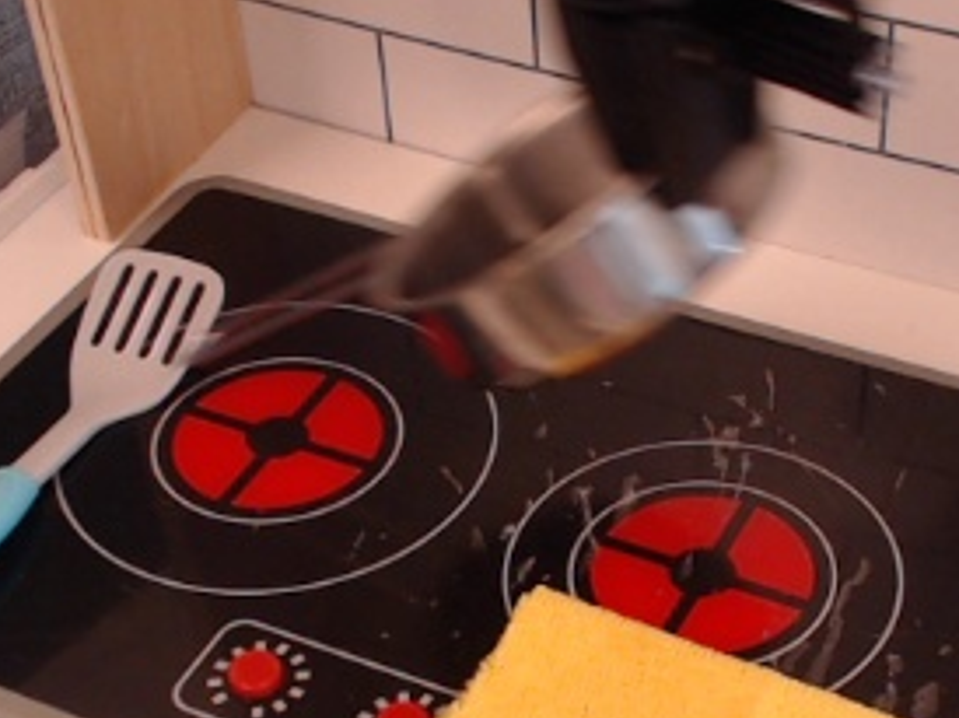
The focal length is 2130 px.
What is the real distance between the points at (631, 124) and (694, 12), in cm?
4.4
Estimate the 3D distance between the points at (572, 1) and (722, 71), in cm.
3.1
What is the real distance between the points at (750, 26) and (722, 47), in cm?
0.9
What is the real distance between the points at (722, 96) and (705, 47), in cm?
1.3
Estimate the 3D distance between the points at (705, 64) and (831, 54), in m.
0.03
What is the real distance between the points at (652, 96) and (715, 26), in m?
0.02
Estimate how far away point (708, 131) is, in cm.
40.5
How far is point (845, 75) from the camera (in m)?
0.38
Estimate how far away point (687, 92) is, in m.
0.40
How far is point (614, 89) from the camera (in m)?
0.42
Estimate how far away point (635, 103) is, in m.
0.42
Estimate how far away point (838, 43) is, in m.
0.38
